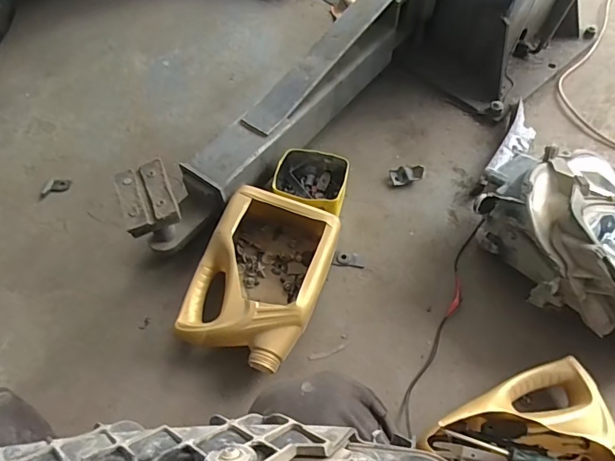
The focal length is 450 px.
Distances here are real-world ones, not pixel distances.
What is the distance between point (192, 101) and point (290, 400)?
90.4 centimetres

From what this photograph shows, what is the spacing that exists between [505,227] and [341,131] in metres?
0.442

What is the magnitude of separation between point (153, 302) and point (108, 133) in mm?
467

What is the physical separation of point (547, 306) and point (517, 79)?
634 mm

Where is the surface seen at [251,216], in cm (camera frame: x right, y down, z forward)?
(-11.1, -2.7, 87.9)

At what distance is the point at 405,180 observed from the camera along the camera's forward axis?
0.944m

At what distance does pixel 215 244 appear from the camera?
2.508 ft

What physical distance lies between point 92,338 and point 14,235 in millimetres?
295

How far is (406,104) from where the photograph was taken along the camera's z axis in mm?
1084

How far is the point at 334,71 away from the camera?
0.932m

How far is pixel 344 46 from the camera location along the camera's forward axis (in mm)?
932

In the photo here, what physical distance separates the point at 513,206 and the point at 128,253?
0.677 metres

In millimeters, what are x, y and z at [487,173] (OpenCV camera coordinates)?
(322, -103, 801)

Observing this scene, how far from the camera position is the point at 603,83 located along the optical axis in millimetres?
1139

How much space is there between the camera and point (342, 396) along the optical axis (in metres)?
0.348

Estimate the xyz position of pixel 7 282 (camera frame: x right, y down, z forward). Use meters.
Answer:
(-0.543, 0.093, 0.805)

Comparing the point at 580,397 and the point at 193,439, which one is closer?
the point at 193,439

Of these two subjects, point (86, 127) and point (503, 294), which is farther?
point (86, 127)

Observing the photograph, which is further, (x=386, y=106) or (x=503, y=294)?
(x=386, y=106)

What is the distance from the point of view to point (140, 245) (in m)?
0.832

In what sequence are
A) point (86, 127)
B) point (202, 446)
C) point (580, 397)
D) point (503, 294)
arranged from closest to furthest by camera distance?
point (202, 446), point (580, 397), point (503, 294), point (86, 127)

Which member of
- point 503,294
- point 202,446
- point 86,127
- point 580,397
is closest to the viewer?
point 202,446

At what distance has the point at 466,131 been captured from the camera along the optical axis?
3.396ft
